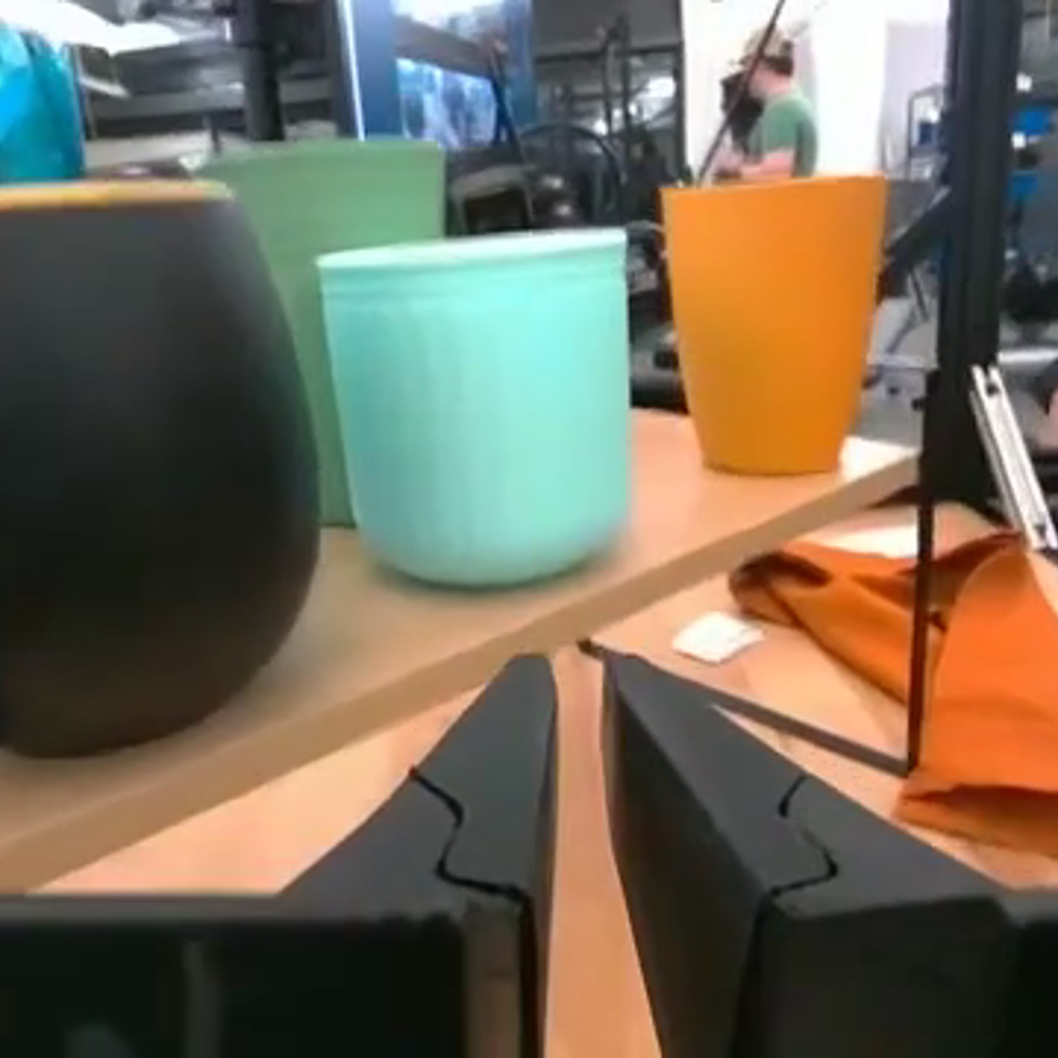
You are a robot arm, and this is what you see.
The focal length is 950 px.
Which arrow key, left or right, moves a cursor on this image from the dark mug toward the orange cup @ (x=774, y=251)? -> right
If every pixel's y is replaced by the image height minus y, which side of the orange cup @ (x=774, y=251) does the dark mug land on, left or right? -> left
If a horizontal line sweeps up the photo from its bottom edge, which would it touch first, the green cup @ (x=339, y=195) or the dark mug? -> the dark mug
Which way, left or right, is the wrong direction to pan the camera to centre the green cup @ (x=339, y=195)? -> right
